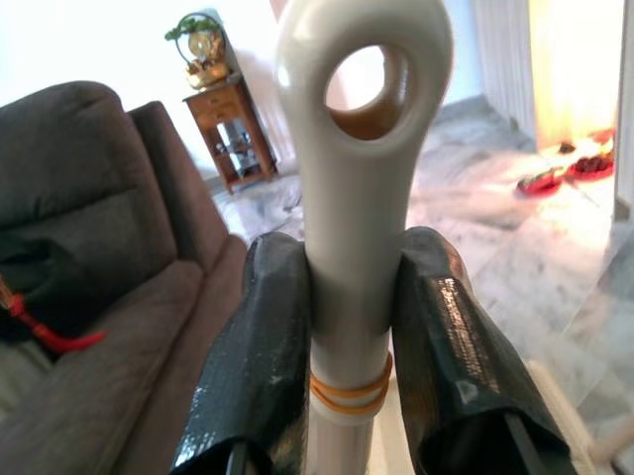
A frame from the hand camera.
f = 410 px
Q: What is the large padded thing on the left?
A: A sofa
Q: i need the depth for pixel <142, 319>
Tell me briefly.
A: Approximately 705 mm.
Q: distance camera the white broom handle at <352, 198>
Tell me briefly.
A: The camera is 69 mm from the white broom handle at <352, 198>.
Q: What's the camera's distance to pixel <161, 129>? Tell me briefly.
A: I'd estimate 864 mm.
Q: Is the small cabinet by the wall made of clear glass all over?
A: No, the small cabinet has a brown wooden frame.
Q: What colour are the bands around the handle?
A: The bands are orange.
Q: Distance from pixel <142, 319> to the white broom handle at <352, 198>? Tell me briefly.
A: My estimate is 728 mm.
